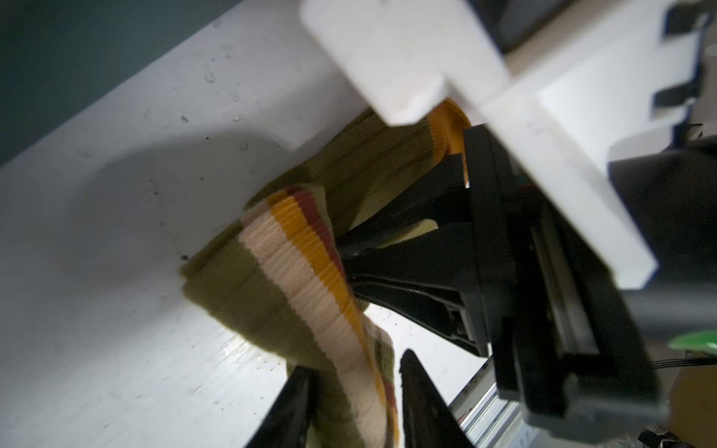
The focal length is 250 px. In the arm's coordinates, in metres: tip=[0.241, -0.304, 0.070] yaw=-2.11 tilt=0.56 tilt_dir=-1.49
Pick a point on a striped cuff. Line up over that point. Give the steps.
Striped cuff: at (303, 252)
Going straight down, the gripper lands at: (354, 364)
Gap right in the image ~ -0.019 m
Gap up in the image ~ 0.044 m
Image right, in the arm's axes = (cos(yaw), sin(yaw)) = (cos(-2.11), sin(-2.11)) = (-0.513, -0.858)
Image up, in the arm's axes = (-sin(yaw), cos(yaw)) = (0.858, -0.513)
Move = gap right * image right + gap up * image up = -0.019 * (-0.513, -0.858) + 0.044 * (0.858, -0.513) = (0.047, -0.006) m
New position = tip + move = (0.241, -0.304) + (0.047, -0.006) = (0.288, -0.310) m
Length of the move = sqrt(0.047**2 + (-0.006)**2) = 0.047 m
Lined up before moving (within 0.02 m)? 0.047 >= 0.02, so no
